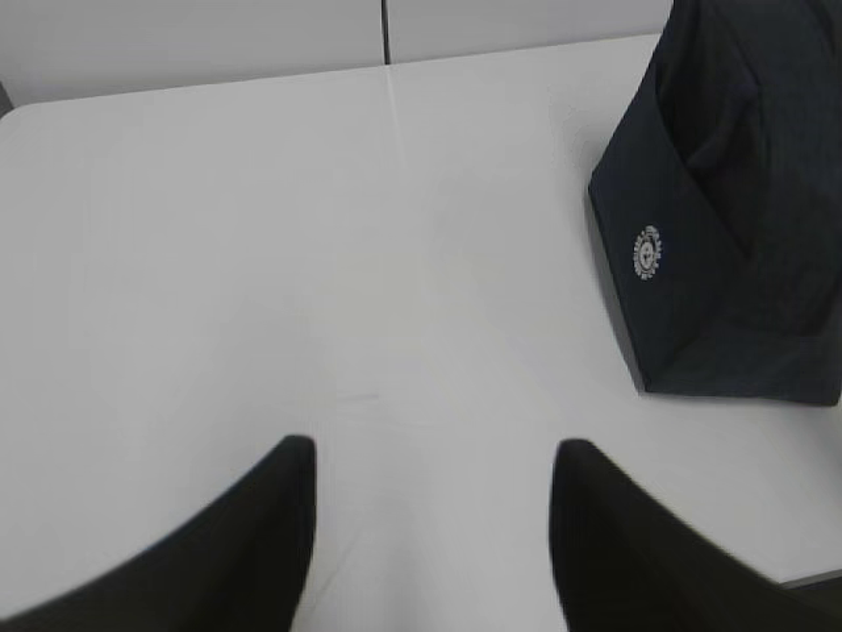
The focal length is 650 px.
Lining my fingers up with the bag fabric near x=715, y=190 takes a sideways move of 157 mm right.
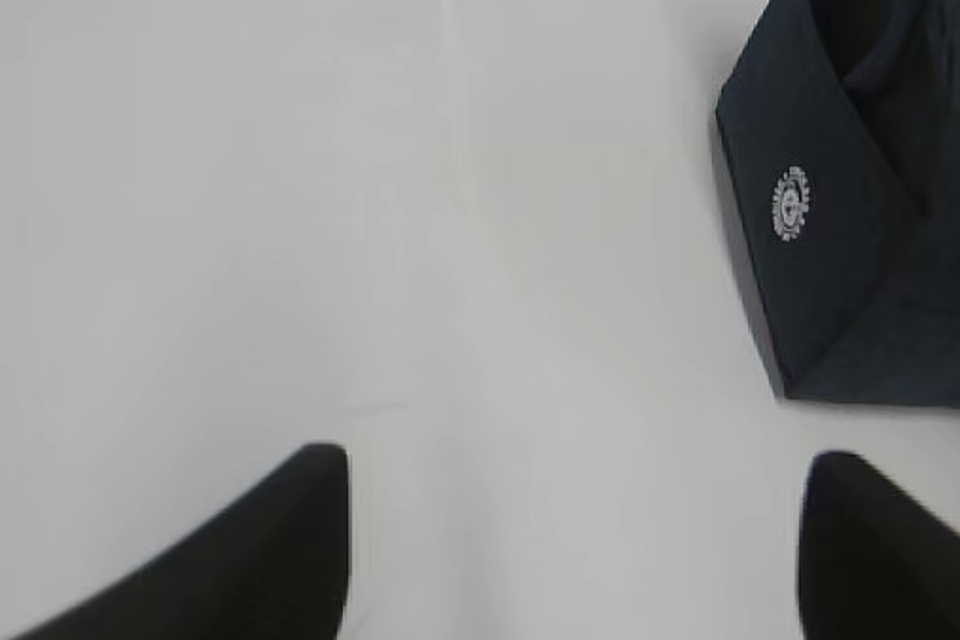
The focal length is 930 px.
Lining my fingers up with the bag fabric near x=940, y=101 takes a sideways move of 129 mm right.
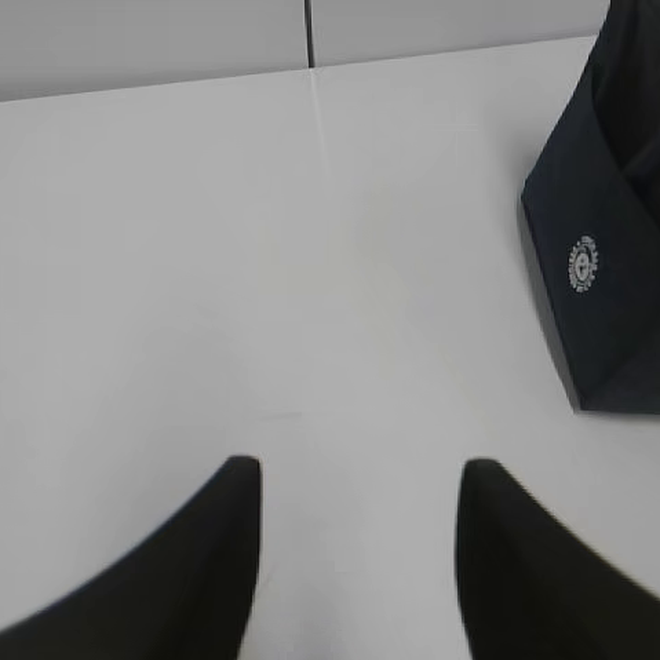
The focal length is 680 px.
Lining my fingers up with the bag fabric near x=656, y=186 takes a sideways move of 158 mm right.
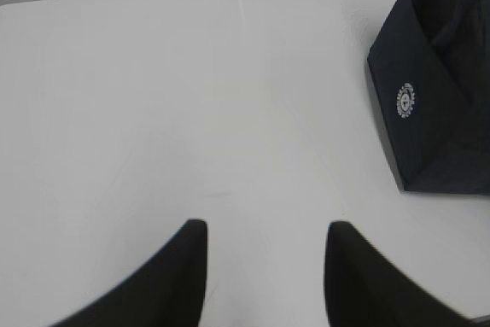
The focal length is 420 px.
Lining my fingers up with the bag fabric near x=451, y=54 takes a sideways move of 158 mm right.
